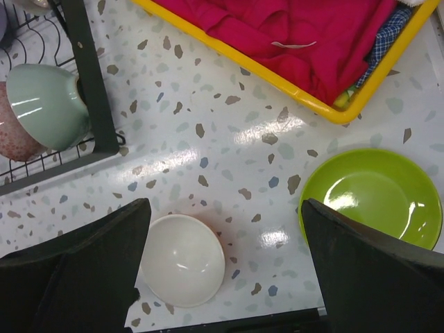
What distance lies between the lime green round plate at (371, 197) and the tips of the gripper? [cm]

Around 24.3cm to the lime green round plate at (371, 197).

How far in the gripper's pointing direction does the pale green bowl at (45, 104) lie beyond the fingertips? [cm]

Roughly 18.8cm ahead of the tips.

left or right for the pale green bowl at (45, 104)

From what I can see, left.

